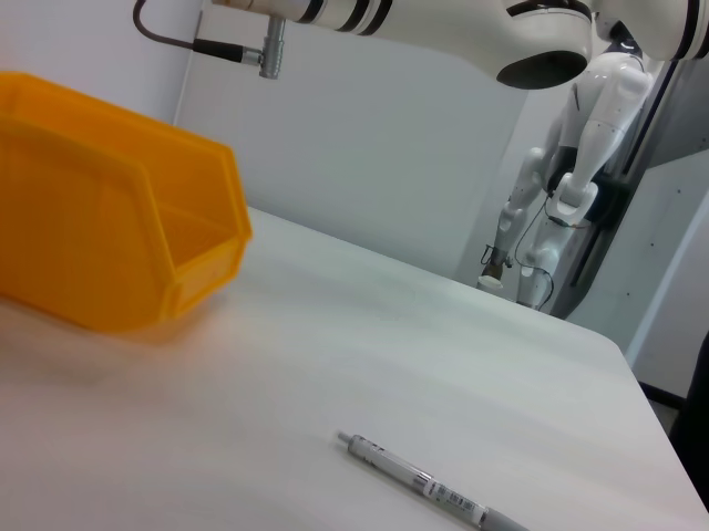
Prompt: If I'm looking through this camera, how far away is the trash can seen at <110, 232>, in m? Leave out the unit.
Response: 0.408

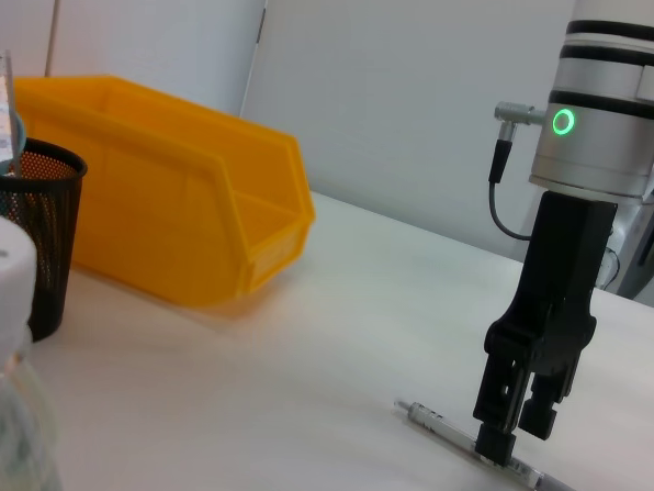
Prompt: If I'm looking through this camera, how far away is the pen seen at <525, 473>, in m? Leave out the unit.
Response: 0.393

